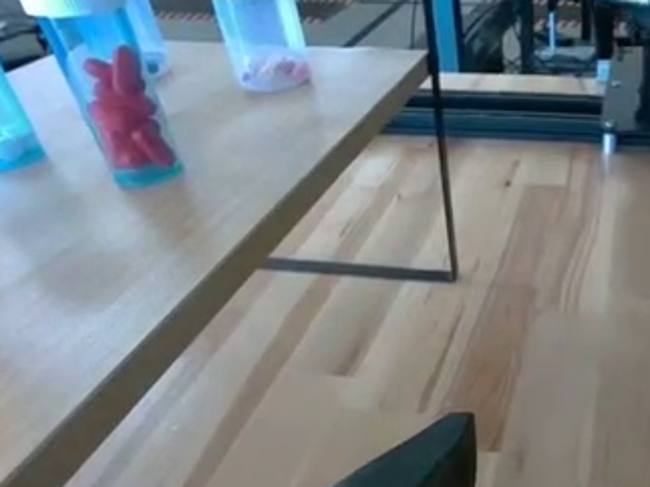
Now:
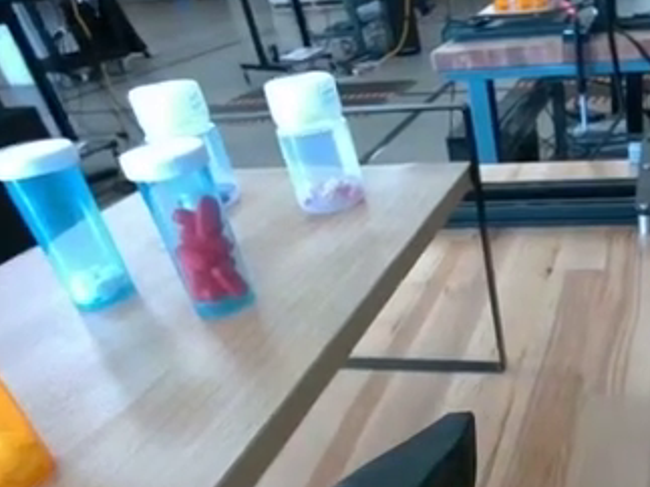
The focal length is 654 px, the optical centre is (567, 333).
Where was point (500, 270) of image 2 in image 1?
[456, 179]
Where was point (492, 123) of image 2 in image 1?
[456, 36]
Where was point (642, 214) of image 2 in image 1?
[607, 132]
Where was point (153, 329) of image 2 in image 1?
[64, 195]
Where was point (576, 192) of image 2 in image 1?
[539, 105]
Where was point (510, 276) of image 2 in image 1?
[466, 186]
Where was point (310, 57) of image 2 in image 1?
out of view
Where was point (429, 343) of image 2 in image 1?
[378, 249]
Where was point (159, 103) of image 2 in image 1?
out of view
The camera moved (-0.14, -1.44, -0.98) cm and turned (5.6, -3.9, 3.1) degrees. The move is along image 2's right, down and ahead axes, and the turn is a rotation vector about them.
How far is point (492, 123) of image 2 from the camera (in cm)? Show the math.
Match in image 1: (456, 36)
Lens distortion: small
With the camera's turn undone = (456, 36) rotated by (-5.6, 3.9, -3.1) degrees = (491, 117)
Parallax in y = 117 - 123 = -6 px, too small to triangulate
Estimated depth ≈ 166.3 cm
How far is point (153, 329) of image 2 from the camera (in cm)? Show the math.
Match in image 1: (64, 195)
Lens distortion: too large to triangulate
Estimated depth ≈ 24.6 cm
